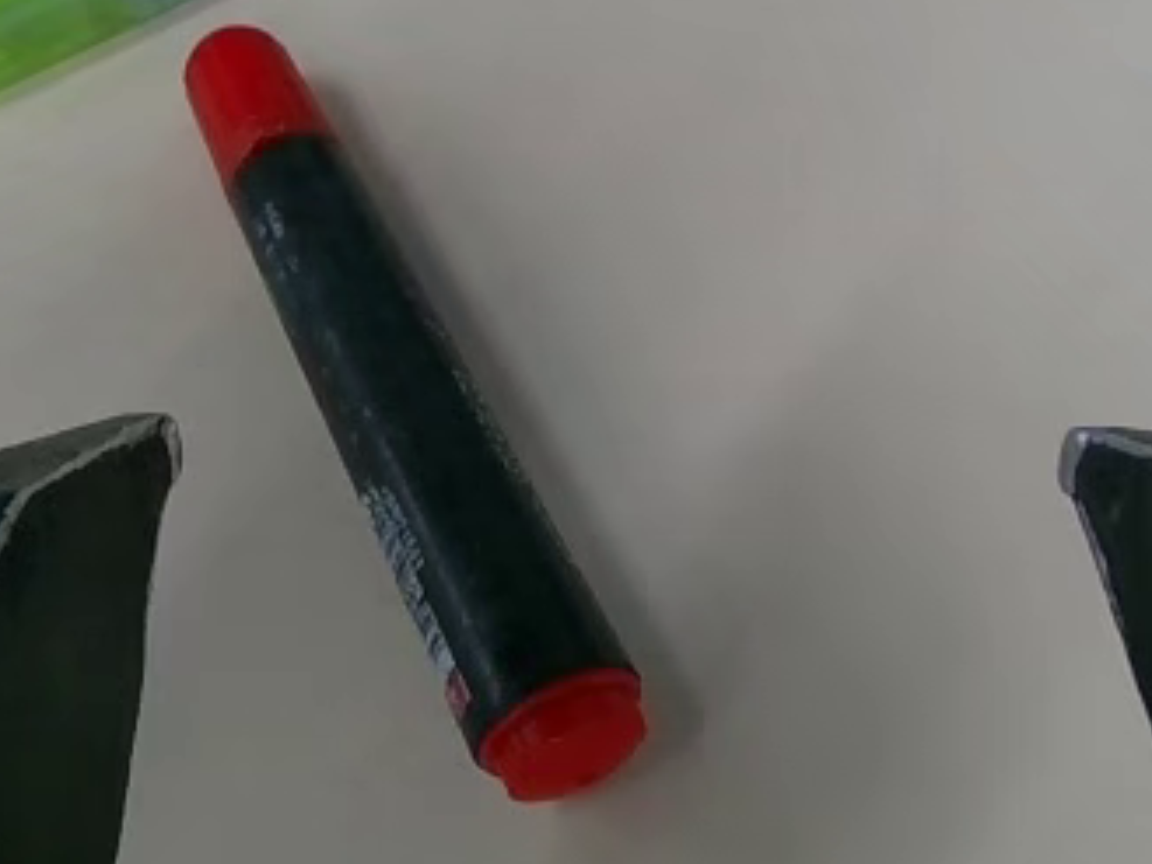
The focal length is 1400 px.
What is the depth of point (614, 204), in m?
0.208
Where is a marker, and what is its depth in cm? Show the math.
Position in the image: (414, 411)
Edges: (336, 446), (466, 376)
Size in pixels = sqrt((466 - 336)^2 + (446 - 376)^2) = 148 px
Real size: about 1.9 cm
Depth = focal length * real size / size in pixels = 1400 * 1.9 / 148 = 18.0 cm
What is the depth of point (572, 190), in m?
0.211
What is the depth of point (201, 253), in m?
0.213
